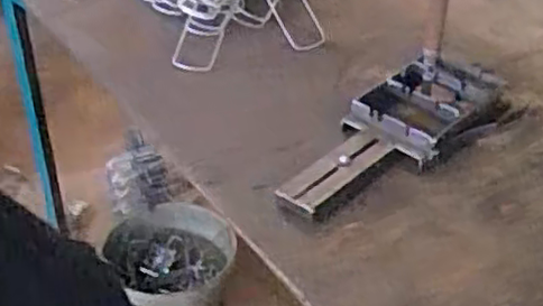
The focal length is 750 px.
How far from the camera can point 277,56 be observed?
1211mm

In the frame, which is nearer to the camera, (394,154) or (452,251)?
(452,251)

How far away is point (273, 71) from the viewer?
1.18 metres

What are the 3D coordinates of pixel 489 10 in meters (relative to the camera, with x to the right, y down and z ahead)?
(0.376, -0.247, 1.257)

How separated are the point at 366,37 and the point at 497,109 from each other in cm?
27.6

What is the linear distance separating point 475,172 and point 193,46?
0.51 metres

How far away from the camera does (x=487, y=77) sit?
3.597 feet

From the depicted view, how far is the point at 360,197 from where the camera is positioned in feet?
3.02

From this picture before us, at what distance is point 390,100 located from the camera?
3.517ft

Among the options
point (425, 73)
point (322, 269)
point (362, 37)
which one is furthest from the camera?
point (362, 37)

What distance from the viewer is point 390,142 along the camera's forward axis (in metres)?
0.98

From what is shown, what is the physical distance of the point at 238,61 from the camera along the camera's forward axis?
1209 mm

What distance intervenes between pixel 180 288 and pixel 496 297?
103.7 cm

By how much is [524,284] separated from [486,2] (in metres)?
0.62

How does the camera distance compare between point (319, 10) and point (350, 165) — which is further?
point (319, 10)

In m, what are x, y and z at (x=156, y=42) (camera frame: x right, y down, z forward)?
(-0.185, -0.183, 1.272)

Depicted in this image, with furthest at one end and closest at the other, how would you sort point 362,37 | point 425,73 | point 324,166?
1. point 362,37
2. point 425,73
3. point 324,166

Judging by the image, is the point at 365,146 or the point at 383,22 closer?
the point at 365,146

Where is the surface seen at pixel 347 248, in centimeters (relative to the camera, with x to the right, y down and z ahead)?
(8.7, 11.0, 86.3)

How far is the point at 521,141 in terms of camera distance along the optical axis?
1.02 meters

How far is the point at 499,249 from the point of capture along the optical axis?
2.815 ft

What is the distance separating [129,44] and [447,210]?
24.90 inches

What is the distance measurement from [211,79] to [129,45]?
188 millimetres
